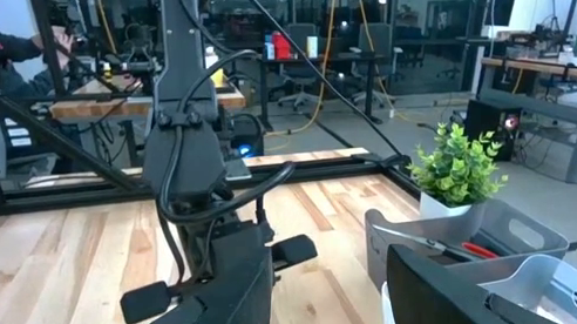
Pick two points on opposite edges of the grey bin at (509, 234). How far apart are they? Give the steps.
Physical span: about 21.3 cm
Opposite edges: (367, 251), (561, 235)
Apparent span = sqrt((561 - 367)^2 + (251 - 235)^2) = 195 px
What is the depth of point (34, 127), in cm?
60.6
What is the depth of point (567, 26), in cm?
329.3
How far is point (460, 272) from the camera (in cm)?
37.3
